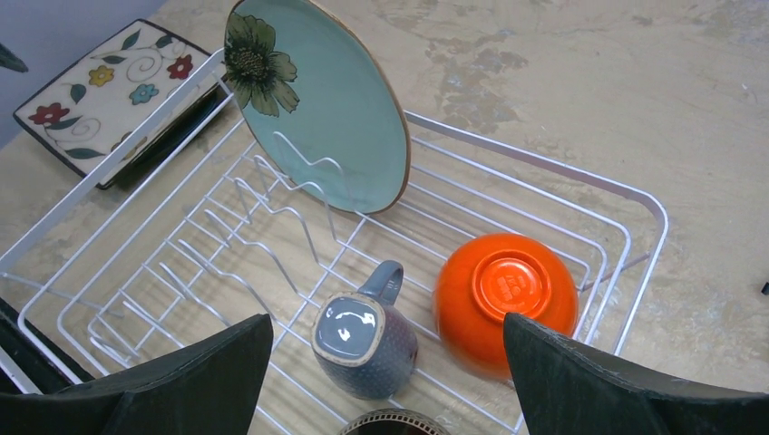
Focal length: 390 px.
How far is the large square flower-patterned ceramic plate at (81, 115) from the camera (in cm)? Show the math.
Physical size ≈ 21.6 cm
Edges: (46, 147), (169, 31)
Size in pixels = √((169 - 46)² + (147 - 31)²) = 169 px
Depth = focal length × physical size / size in pixels = 390 × 21.6 / 169 = 49.8 cm
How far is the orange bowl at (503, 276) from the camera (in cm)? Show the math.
Physical size ≈ 10.2 cm
Edges: (442, 343), (560, 259)
Size in pixels = √((560 - 442)² + (343 - 259)²) = 145 px
Depth = focal length × physical size / size in pixels = 390 × 10.2 / 145 = 27.4 cm
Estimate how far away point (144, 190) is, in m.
0.464
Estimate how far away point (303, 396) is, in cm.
32.9
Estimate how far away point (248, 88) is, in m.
0.363
